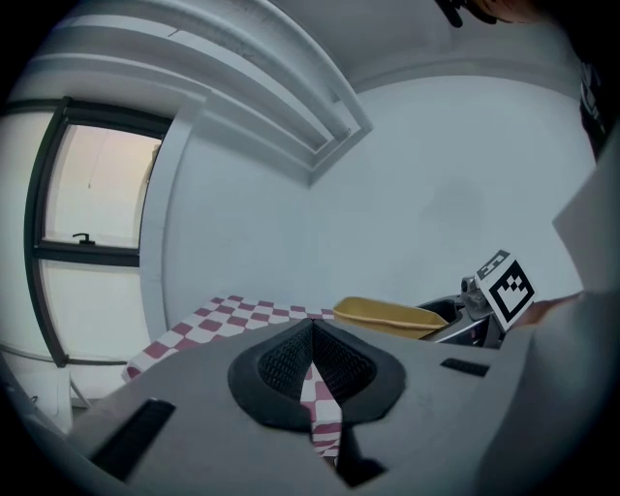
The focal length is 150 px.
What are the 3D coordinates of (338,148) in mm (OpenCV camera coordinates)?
(214, -784, 1016)

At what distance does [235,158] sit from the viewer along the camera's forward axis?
714 mm

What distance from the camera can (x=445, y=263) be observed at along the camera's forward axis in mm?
569

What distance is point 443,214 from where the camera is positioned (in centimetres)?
58.1

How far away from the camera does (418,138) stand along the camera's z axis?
0.639 metres

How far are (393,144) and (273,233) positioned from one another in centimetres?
99.9

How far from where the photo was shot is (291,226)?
110.5cm

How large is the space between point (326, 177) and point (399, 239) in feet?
2.328

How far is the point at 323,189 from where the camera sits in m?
1.091

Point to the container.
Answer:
[387, 317]

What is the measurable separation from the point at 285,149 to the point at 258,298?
1.102m

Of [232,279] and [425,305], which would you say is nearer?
[425,305]

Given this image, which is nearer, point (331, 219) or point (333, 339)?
point (333, 339)

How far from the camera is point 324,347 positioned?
8.3cm

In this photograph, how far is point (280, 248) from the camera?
3.484 ft

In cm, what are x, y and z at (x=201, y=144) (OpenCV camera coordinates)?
(-57.0, -53.3, 55.4)

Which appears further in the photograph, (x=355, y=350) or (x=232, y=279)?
(x=232, y=279)

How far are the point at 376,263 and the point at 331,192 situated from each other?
59.5 centimetres

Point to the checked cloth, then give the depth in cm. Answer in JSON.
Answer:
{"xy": [228, 319], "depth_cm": 53.0}
